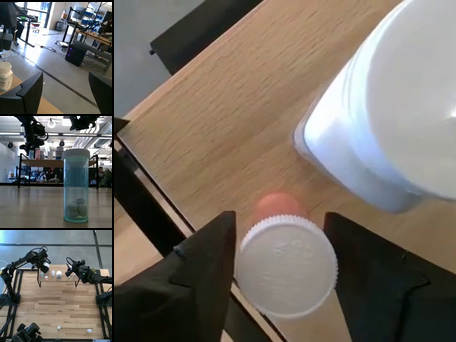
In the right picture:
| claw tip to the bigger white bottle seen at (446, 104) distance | 7 cm |
